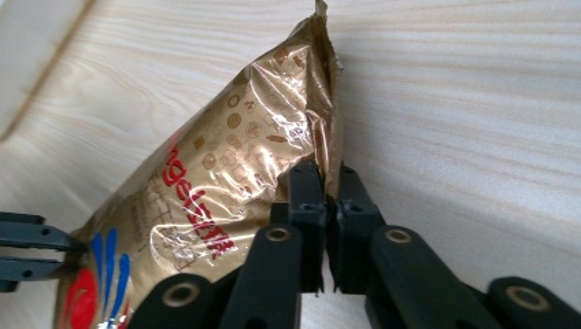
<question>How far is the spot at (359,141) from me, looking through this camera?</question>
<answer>11.9 cm</answer>
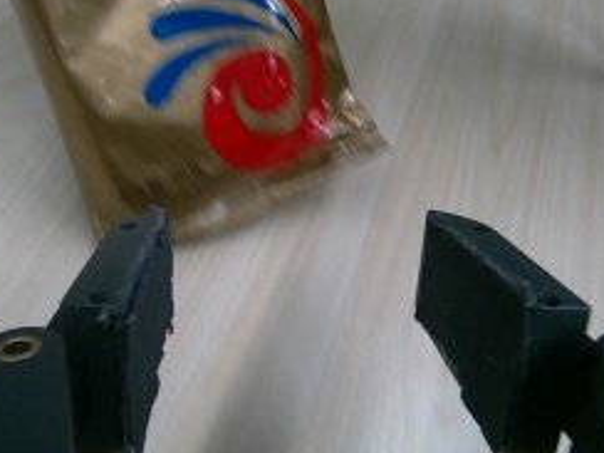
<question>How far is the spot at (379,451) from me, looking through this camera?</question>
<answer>14.3 cm</answer>
